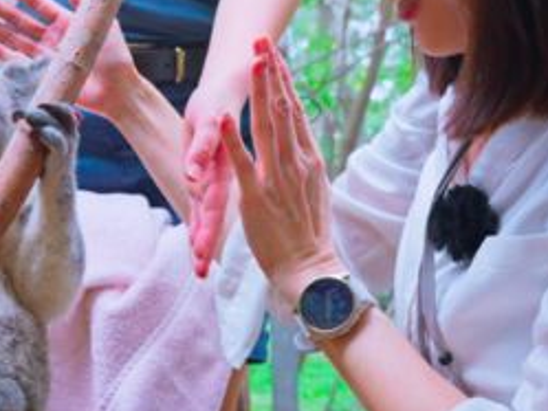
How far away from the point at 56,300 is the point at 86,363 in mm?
254

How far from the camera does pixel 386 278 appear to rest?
1.39 metres

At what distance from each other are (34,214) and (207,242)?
0.60 ft

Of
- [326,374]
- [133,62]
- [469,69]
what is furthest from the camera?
[326,374]

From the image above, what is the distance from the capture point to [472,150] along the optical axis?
109 cm

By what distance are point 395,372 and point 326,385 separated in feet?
12.0

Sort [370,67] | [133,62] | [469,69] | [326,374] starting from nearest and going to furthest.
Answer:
[469,69]
[133,62]
[370,67]
[326,374]

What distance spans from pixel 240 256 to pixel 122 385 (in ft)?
0.72

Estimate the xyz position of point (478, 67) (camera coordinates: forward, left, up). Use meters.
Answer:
(0.89, -0.17, 0.12)

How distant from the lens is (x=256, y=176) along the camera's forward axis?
949 millimetres

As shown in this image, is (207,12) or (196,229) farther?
(207,12)

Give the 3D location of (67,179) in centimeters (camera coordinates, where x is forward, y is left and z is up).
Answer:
(98, 20, 3)

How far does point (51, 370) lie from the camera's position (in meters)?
1.19

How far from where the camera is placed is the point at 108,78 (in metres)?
1.16

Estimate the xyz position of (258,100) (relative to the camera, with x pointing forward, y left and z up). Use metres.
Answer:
(0.93, 0.01, 0.10)

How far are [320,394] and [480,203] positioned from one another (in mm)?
3772

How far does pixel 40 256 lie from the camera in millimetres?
1032

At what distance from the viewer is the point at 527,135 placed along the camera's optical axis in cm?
100

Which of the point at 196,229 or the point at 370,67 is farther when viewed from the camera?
the point at 370,67

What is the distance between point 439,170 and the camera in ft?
3.68

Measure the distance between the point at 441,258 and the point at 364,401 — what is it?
0.18m

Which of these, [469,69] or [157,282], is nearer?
[469,69]

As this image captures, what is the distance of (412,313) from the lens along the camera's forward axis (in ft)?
3.49
